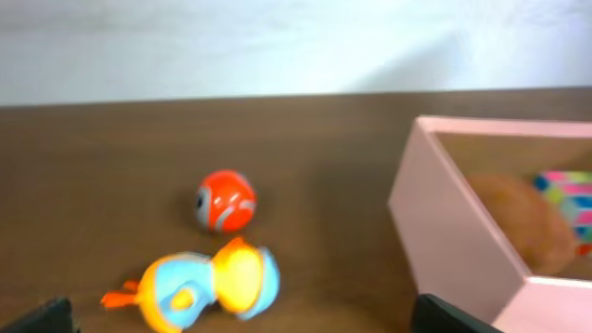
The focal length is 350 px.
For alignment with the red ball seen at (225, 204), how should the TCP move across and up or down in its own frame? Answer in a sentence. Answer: The in-plane displacement from the gripper axis to the red ball seen at (225, 204) amounts to 1.8 cm to the left and 7.6 cm down.
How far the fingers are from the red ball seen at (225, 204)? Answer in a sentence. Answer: Measured at the fingertips, my distance to the red ball seen at (225, 204) is 21.9 cm.
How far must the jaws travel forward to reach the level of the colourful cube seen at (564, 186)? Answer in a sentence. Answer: The remaining forward travel before the fingers are even with the colourful cube seen at (564, 186) is 21.1 cm.
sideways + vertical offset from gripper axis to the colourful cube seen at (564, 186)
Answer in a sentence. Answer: The sideways and vertical offset from the gripper's axis to the colourful cube seen at (564, 186) is 28.4 cm to the right and 6.1 cm down.
